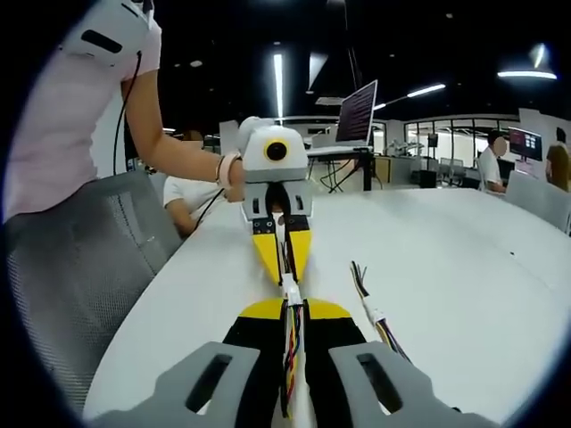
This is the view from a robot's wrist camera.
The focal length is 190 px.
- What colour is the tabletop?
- White
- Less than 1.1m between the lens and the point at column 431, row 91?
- no
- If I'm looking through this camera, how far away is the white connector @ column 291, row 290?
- 0.138m
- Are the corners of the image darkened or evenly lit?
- Darkened
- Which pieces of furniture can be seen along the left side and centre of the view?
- A mesh-backed chair and a table
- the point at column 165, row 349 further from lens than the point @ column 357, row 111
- no
